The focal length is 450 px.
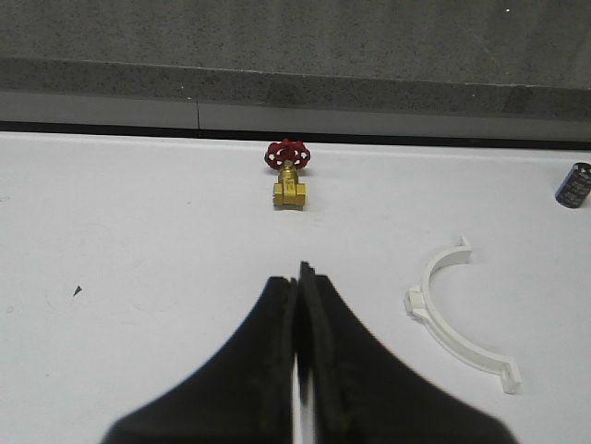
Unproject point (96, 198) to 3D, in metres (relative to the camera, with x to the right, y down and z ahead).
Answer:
(-0.210, -0.003, 0.479)

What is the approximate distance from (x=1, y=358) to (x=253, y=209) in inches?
9.94

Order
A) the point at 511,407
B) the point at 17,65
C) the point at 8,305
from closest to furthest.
the point at 511,407, the point at 8,305, the point at 17,65

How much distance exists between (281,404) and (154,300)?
13.97 inches

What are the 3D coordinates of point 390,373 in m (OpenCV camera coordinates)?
(0.015, 0.028, 0.074)

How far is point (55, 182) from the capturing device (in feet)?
1.611

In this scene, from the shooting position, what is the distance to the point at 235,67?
0.512 m

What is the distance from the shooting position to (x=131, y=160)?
52.9 centimetres

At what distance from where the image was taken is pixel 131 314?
1.253 ft

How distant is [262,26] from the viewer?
58.6 centimetres

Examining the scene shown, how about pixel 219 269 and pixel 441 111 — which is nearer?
pixel 219 269

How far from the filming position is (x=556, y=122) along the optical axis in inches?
23.39

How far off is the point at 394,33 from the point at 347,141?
164 millimetres

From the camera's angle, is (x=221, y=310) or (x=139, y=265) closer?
(x=221, y=310)

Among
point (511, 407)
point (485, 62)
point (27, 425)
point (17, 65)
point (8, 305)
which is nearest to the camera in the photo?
point (27, 425)

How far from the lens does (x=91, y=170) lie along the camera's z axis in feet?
1.676

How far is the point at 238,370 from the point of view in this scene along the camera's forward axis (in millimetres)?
75

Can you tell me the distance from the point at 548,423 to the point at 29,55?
593 mm

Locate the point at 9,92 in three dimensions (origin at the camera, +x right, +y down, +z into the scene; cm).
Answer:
(-32.8, -12.5, 52.2)

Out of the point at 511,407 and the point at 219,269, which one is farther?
the point at 219,269

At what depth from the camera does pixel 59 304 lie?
1.258 ft

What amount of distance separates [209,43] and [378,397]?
1.789 ft

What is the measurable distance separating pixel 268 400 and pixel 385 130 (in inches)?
21.86
